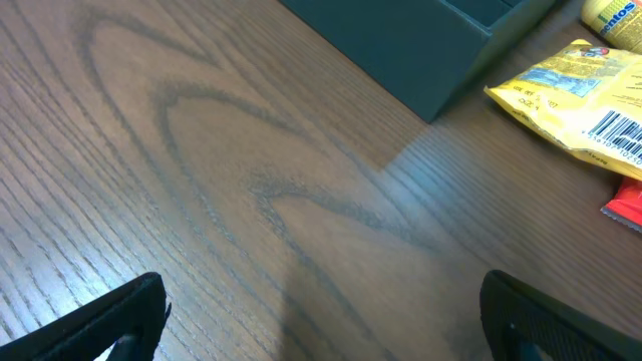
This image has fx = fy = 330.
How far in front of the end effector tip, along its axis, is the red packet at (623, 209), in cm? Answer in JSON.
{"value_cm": 11.0}
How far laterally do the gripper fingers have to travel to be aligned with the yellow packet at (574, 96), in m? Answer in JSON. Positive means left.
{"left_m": -0.166}
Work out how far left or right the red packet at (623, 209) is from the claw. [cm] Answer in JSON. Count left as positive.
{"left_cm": -19.6}
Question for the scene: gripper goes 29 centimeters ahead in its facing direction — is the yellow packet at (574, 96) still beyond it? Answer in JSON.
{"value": false}
